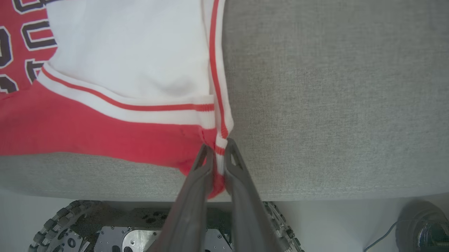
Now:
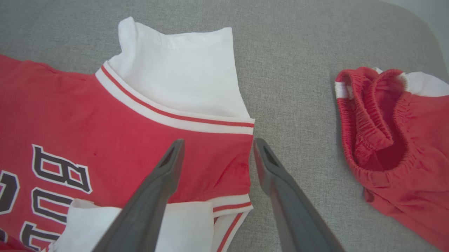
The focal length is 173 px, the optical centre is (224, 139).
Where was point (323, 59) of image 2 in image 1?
out of view
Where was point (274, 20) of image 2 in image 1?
out of view
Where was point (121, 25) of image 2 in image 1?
out of view
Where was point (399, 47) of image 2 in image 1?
out of view
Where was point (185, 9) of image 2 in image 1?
out of view
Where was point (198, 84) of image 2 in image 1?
out of view
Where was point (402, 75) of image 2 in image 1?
out of view
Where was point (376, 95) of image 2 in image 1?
out of view
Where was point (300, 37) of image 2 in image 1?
out of view
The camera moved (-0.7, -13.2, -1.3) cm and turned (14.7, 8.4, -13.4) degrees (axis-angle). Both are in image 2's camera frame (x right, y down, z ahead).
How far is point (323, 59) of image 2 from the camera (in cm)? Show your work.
Match in image 1: out of view, so can't triangulate
Depth ≈ 20.0 cm
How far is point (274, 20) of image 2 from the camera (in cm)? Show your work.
Match in image 1: out of view, so can't triangulate
Depth ≈ 21.1 cm
